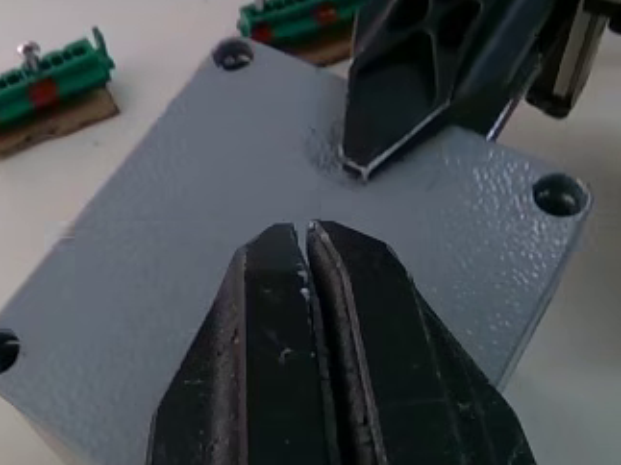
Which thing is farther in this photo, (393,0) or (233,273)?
(393,0)

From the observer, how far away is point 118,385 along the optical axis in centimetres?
11.1

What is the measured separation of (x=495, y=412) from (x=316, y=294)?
0.022 metres

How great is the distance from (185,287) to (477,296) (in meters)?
0.043

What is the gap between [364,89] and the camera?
12.9 centimetres

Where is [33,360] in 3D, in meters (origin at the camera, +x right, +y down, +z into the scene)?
(-0.043, 0.020, 0.115)

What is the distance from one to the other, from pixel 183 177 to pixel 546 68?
0.101m

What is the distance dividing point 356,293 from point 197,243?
50 millimetres

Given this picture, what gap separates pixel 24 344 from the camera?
116 millimetres

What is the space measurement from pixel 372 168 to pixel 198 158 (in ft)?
0.095

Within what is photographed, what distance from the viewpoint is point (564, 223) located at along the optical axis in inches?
4.84

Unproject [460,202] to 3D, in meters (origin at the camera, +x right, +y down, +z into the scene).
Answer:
(0.024, -0.005, 0.124)

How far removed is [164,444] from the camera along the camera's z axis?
0.205 feet

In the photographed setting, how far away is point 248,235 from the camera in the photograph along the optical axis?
4.88 inches

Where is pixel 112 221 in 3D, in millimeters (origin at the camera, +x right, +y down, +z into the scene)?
(-32, -2, 122)

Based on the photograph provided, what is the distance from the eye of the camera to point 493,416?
0.217 ft

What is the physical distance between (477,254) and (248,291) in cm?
5.5

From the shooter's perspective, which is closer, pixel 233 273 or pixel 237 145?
pixel 233 273

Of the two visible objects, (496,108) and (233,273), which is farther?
(496,108)

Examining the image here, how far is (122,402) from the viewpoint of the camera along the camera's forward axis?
0.360ft

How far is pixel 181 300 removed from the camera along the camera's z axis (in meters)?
0.115
